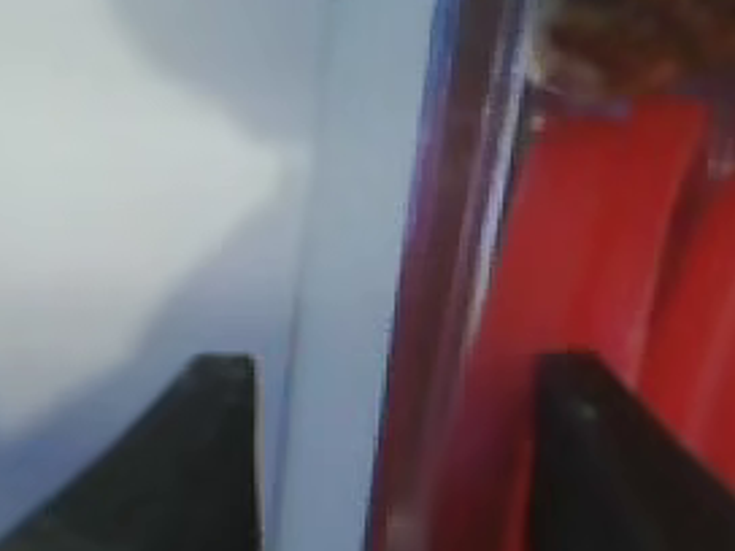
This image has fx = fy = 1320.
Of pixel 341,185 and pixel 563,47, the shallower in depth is pixel 563,47.
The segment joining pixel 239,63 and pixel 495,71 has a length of 47 mm.
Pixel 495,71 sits 145 mm from the camera.
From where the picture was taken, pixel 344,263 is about 187 mm away.
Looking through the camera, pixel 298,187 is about 184 mm away.
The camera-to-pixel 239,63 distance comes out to 179 mm.
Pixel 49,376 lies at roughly 182 mm from the camera.
